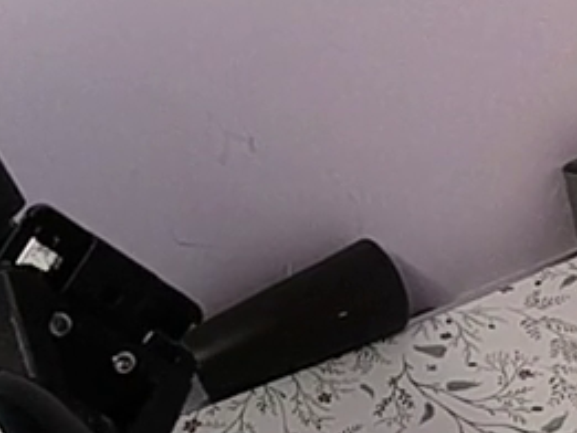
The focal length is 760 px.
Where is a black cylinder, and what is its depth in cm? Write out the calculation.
Pixel: (341, 303)
Opposite edges: (278, 283), (317, 362)
Size in pixels = sqrt((317 - 278)**2 + (362 - 283)**2) = 88 px
True size ~ 8.4 cm
Distance = focal length * true size / size in pixels = 760 * 8.4 / 88 = 72.5 cm
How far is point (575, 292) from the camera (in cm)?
71.0
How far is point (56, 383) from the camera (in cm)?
17.5
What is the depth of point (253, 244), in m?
0.730
